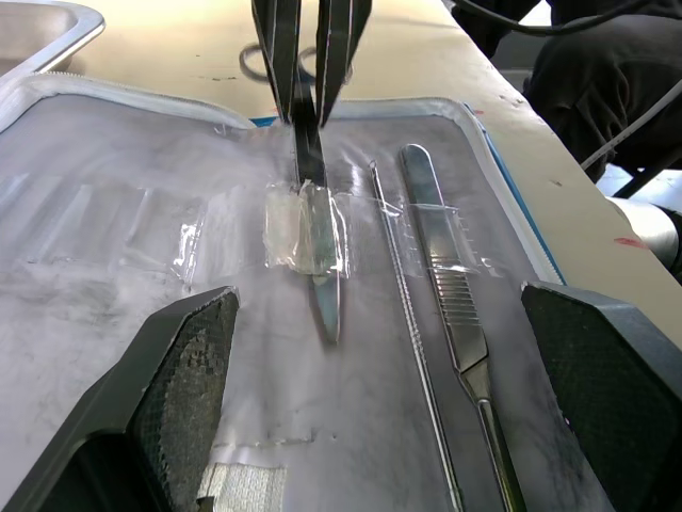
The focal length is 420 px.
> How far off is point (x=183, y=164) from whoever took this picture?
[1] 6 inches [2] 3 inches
1
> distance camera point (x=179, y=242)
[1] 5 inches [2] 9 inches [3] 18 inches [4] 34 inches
1
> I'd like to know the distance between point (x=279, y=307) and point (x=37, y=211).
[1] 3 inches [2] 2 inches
1
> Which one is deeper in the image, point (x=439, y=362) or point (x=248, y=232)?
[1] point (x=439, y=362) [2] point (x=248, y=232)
2
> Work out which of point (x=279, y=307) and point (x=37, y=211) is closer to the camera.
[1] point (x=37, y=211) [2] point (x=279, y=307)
2
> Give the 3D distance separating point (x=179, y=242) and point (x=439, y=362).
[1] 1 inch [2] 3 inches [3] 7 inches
2
